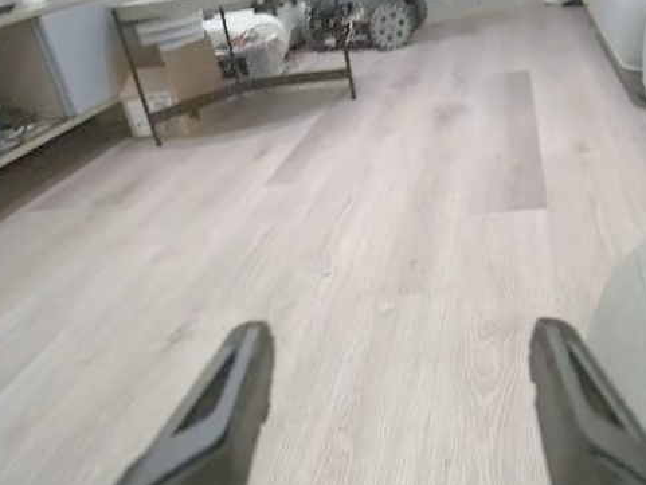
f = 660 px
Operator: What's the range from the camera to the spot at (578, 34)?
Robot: About 2.624 metres.
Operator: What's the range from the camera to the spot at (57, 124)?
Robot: About 2.213 metres.
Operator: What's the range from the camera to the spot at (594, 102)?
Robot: About 1.836 metres.
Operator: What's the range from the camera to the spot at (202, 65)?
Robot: About 2.487 metres.
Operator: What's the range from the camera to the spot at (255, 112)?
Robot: About 2.573 metres.
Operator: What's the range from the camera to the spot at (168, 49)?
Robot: About 2.330 metres.
